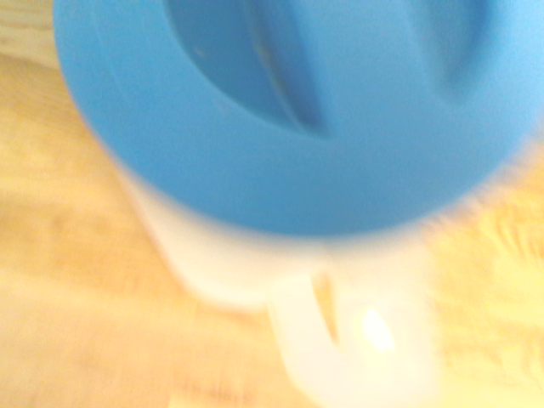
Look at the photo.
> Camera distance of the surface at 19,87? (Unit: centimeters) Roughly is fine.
32
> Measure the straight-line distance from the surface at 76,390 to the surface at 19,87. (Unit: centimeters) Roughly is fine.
18
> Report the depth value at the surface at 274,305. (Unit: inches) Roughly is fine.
12
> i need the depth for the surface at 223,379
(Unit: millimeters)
297
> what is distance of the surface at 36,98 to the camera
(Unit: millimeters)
318
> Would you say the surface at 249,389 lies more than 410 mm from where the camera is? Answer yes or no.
No.
